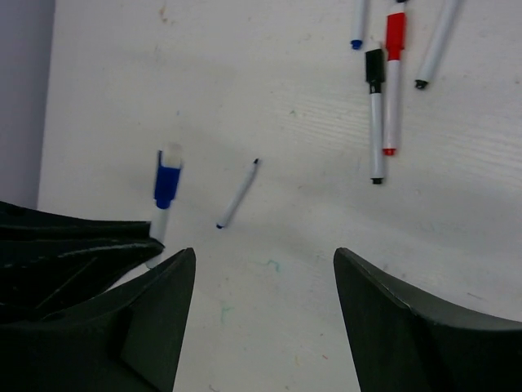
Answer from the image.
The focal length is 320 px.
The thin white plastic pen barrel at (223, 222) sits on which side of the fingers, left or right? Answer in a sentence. To reach the thin white plastic pen barrel at (223, 222), the hand has to go left.
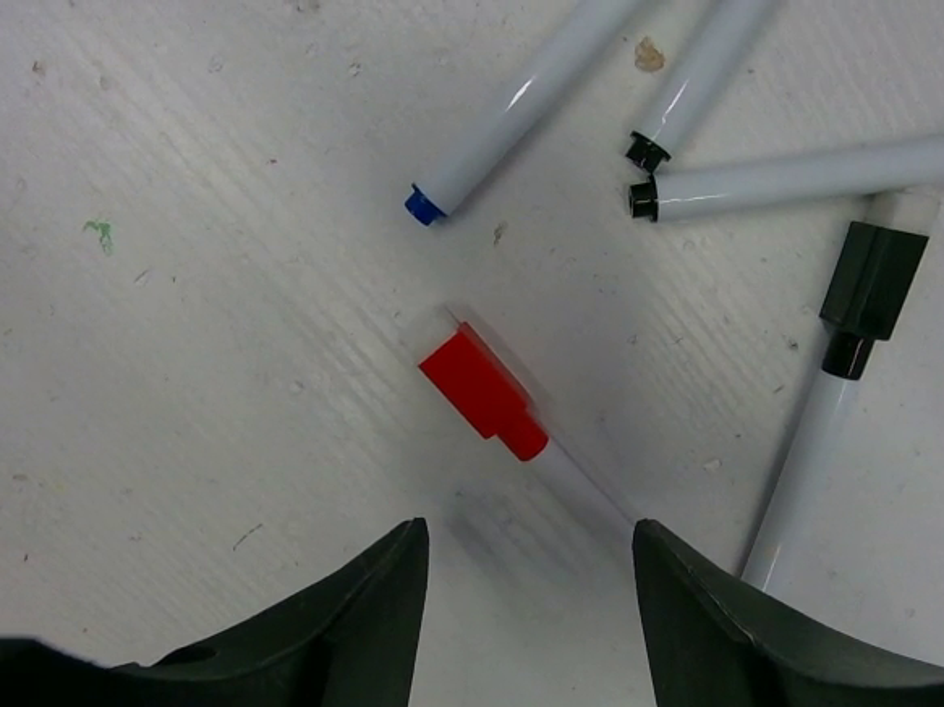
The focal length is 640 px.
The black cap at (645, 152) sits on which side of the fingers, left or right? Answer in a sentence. To reach the black cap at (645, 152), the hand has to go right.
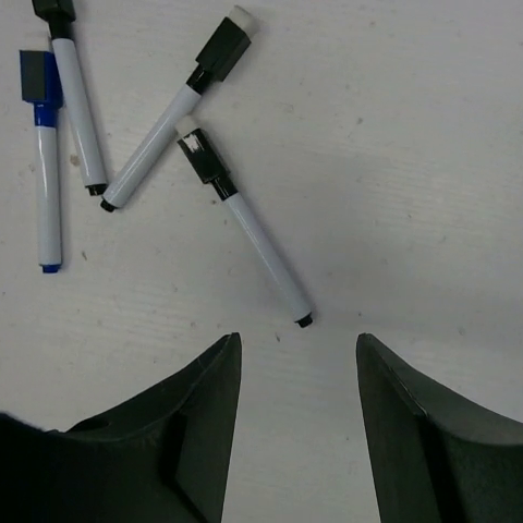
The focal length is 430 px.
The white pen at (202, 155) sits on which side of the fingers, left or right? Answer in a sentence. To reach the white pen at (202, 155), the hand has to go left.
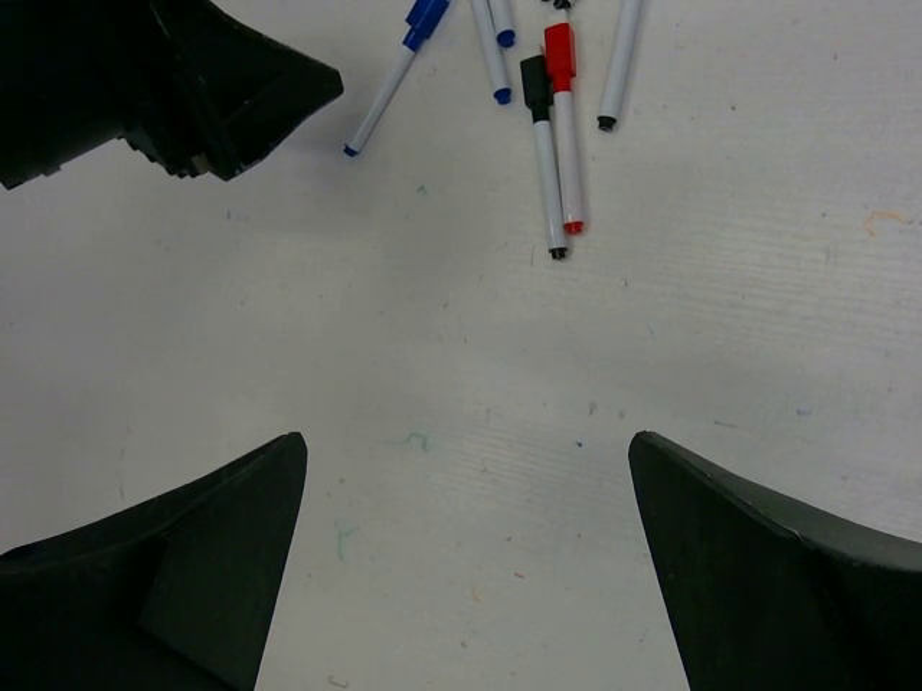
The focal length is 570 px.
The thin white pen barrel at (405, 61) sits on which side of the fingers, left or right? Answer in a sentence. To reach the thin white pen barrel at (405, 61), the hand has to go left.
